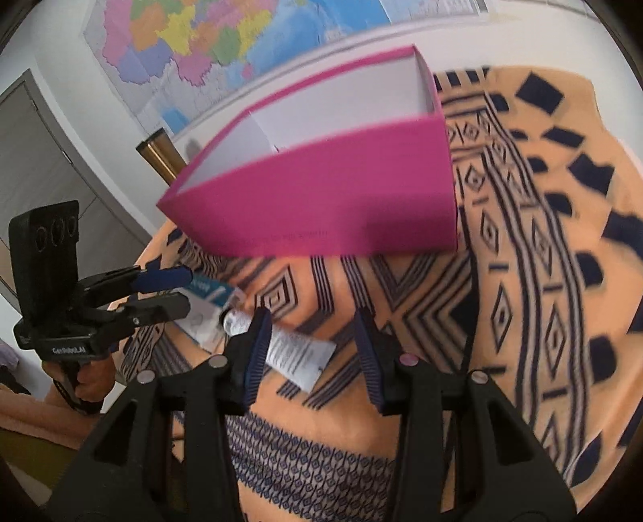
Looking through the camera, the patterned cloth seen at (523,281) is about 11 centimeters away.
As far as I can tell, the white tube seen at (281,345) is 16 centimeters from the camera.
The depth at the surface at (302,83) is 30 centimeters.
Given the pink box seen at (322,201) and the surface at (135,94), the farther one from the lens is the surface at (135,94).
From the viewpoint of this photo, the surface at (426,352) is 13 centimeters away.
The camera sees the surface at (369,169) at a depth of 13 centimeters.
The camera sees the surface at (432,402) at a depth of 5 centimeters.
